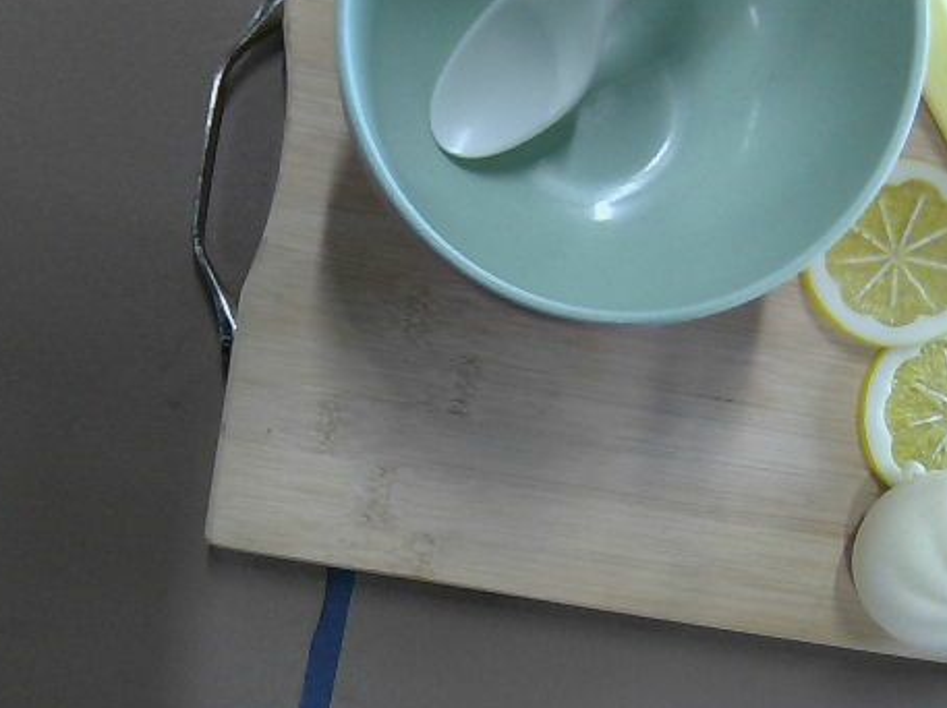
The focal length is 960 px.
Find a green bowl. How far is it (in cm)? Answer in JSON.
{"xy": [738, 127], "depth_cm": 26.1}
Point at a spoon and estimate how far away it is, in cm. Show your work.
Position in the image: (523, 65)
Opposite edges: (466, 33), (584, 92)
Span in pixels = sqrt((584 - 466)^2 + (92 - 33)^2) = 132 px
Physical span: about 3.6 cm
Distance from the camera = focal length * physical span / span in pixels = 960 * 3.6 / 132 = 26.2 cm
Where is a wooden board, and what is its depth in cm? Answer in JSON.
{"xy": [429, 431], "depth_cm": 29.8}
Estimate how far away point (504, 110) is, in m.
0.261
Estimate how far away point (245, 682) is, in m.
0.312
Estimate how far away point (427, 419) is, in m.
0.297
